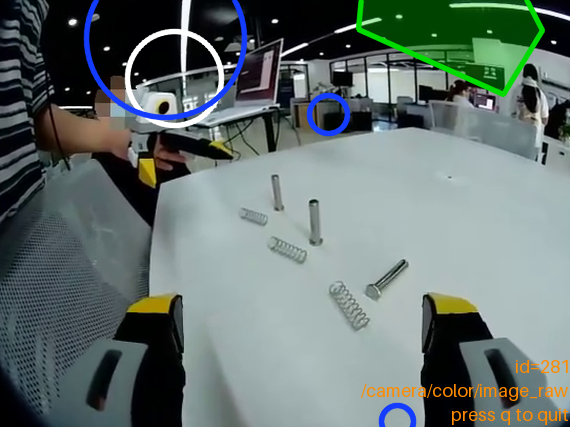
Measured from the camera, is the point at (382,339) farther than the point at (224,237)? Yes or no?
no
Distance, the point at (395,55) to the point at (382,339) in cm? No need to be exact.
632cm
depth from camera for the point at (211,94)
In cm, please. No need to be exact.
477cm
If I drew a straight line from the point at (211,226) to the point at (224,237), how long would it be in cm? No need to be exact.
5cm
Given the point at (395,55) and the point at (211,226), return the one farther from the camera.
the point at (395,55)
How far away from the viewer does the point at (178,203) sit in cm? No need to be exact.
47cm
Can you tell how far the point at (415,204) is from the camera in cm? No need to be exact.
36cm
